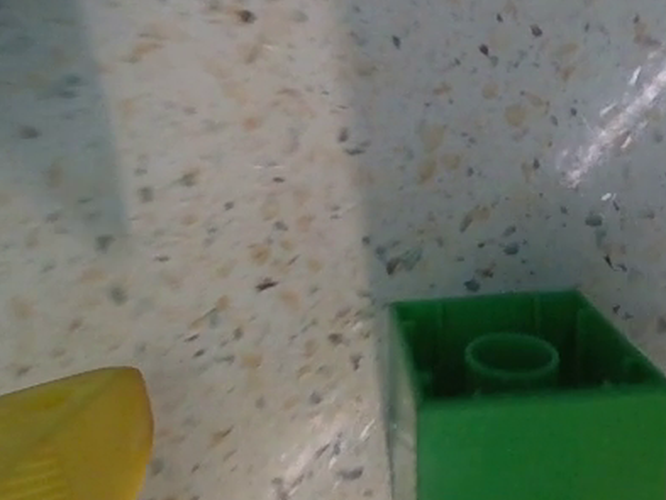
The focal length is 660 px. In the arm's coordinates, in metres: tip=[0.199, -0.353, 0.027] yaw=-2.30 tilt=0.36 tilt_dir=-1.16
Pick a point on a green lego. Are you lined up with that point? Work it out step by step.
Green lego: pixel (531, 436)
Spot straight below the gripper: (412, 407)
Offset right in the image: about 0.012 m
Offset up in the image: about 0.005 m, after correcting for the viewing angle (in raw pixels, the point is below the landing spot)
Image right, in the arm's axes = (cos(yaw), sin(yaw)) = (cos(-2.30), sin(-2.30)) = (-0.666, -0.746)
Image up, in the arm's axes = (-sin(yaw), cos(yaw)) = (0.746, -0.666)
Move = offset right * image right + offset up * image up = 0.012 * (-0.666, -0.746) + 0.005 * (0.746, -0.666) = (-0.004, -0.012) m
New position = tip + move = (0.199, -0.353) + (-0.004, -0.012) = (0.195, -0.365) m
Distance to move = sqrt((-0.004)^2 + (-0.012)^2) = 0.013 m
Lined up (within 0.02 m)? 0.013 < 0.02, so yes
